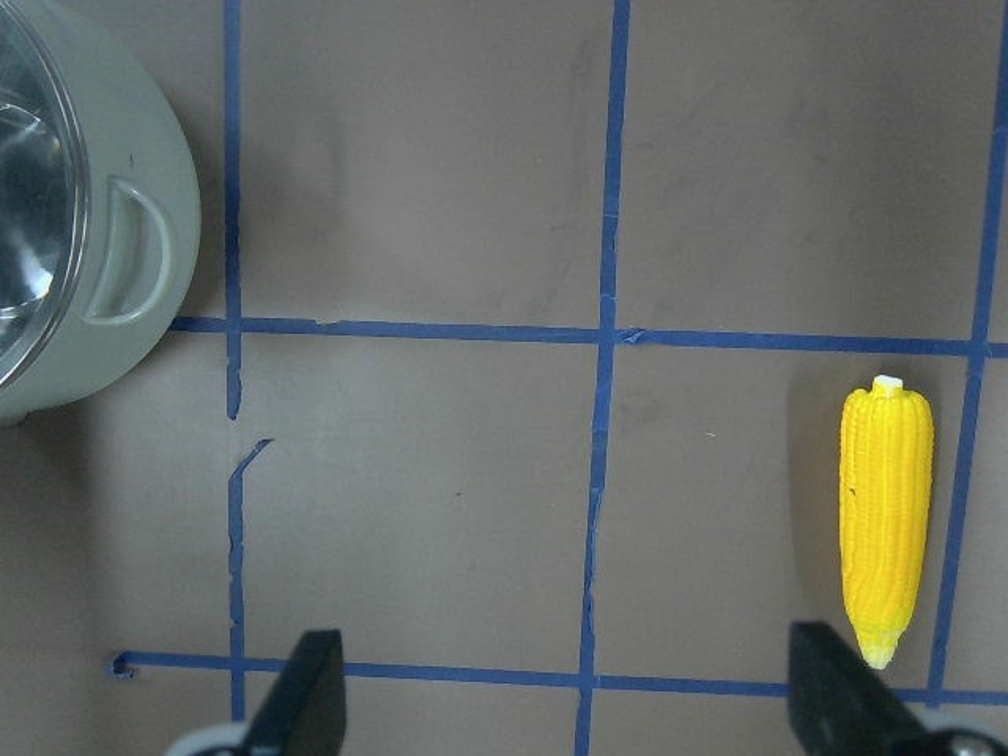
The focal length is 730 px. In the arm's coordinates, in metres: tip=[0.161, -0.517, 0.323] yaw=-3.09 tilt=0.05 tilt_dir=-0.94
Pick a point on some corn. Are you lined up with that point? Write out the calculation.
Corn: pixel (887, 429)
Going straight down, the gripper lands at: (544, 438)
Gap right in the picture ≈ 0.200 m
Gap up in the picture ≈ 0.008 m
Picture right, in the arm's axes = (cos(yaw), sin(yaw)) = (cos(-3.09), sin(-3.09)) = (-0.999, -0.052)
Picture up, in the arm's axes = (-sin(yaw), cos(yaw)) = (0.052, -0.999)
Move = gap right × picture right + gap up × picture up = 0.200 × (-0.999, -0.052) + 0.008 × (0.052, -0.999) = (-0.199, -0.018) m
Goal = tip + move = (0.161, -0.517) + (-0.199, -0.018) = (-0.038, -0.535) m
Distance to move = √((-0.199)² + (-0.018)²) = 0.200 m
Lined up (within 0.02 m)? 0.200 ≥ 0.02, so no
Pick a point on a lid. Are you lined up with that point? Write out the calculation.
Lid: pixel (40, 142)
Going straight down, the gripper lands at: (544, 438)
Gap right in the picture ≈ -0.287 m
Gap up in the picture ≈ 0.185 m
Picture right, in the arm's axes = (cos(yaw), sin(yaw)) = (cos(-3.09), sin(-3.09)) = (-0.999, -0.052)
Picture up, in the arm's axes = (-sin(yaw), cos(yaw)) = (0.052, -0.999)
Move = gap right × picture right + gap up × picture up = -0.287 × (-0.999, -0.052) + 0.185 × (0.052, -0.999) = (0.296, -0.170) m
Goal = tip + move = (0.161, -0.517) + (0.296, -0.170) = (0.457, -0.687) m
Distance to move = √(0.296² + (-0.170)²) = 0.341 m
Lined up (within 0.02 m)? 0.341 ≥ 0.02, so no
